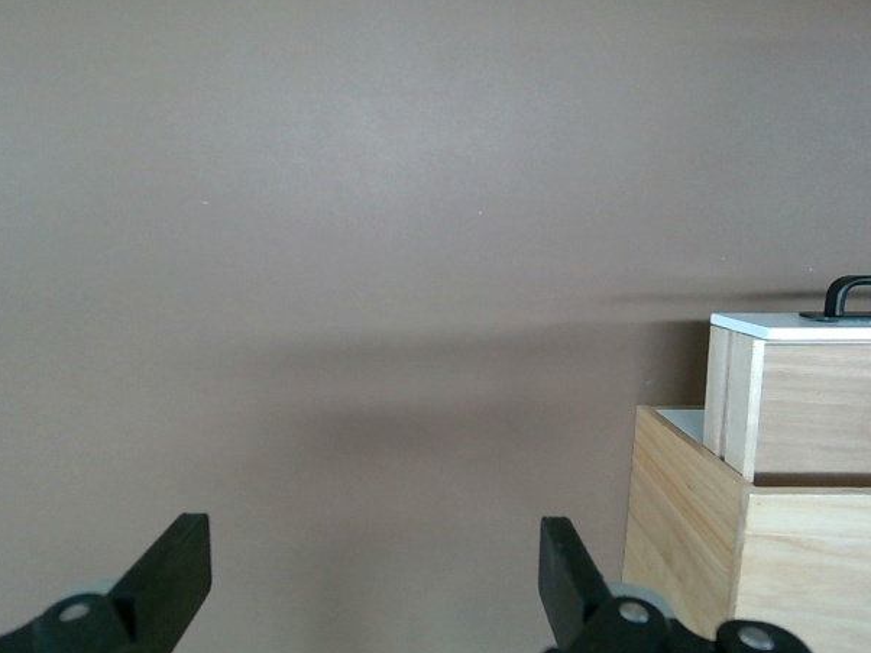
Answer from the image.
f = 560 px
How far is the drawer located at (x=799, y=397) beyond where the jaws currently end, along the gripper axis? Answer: 26.9 centimeters.
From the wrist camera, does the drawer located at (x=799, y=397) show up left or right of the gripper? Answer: Right.
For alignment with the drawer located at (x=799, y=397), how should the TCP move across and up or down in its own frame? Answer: Right 31.2 centimeters and down 2.5 centimeters.
